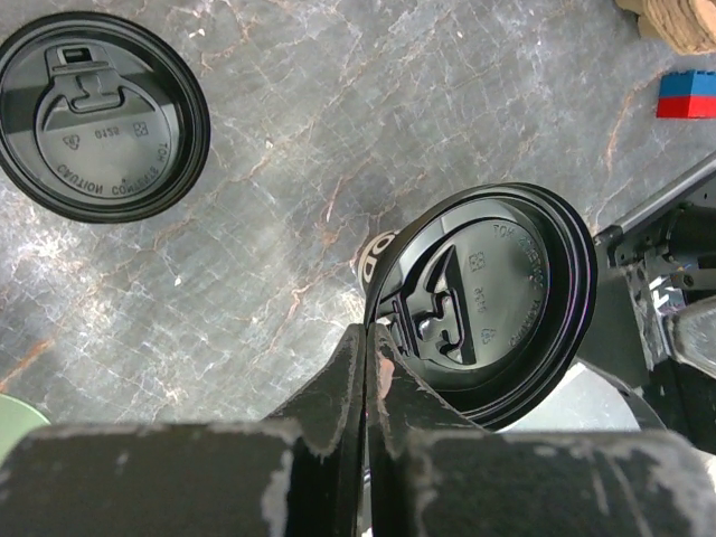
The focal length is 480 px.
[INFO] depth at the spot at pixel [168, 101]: 0.243 m.
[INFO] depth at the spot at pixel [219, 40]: 0.292 m.
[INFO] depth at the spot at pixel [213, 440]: 0.033 m.
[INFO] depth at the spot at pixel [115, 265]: 0.297 m.
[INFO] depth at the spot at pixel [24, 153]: 0.212 m.
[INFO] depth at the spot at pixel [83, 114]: 0.223 m.
